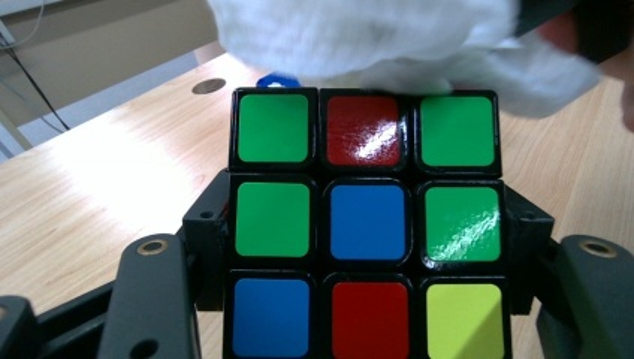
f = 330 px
What's the depth to the spot at (71, 159)? Use centimetres.
36.1cm
What's the depth to the spot at (543, 274)? Use centimetres.
7.1cm
Need depth of the spot at (465, 292) from the camera. Use centimetres.
7.0cm
Determine whether the spot at (12, 223) or the spot at (57, 317) is closer to the camera.
the spot at (57, 317)
Give me the direct distance from the spot at (57, 317) to the spot at (399, 274). Use centimetres.
6.9cm
In this picture, how far from the camera is the spot at (379, 97)? Use centimetres.
7.3cm
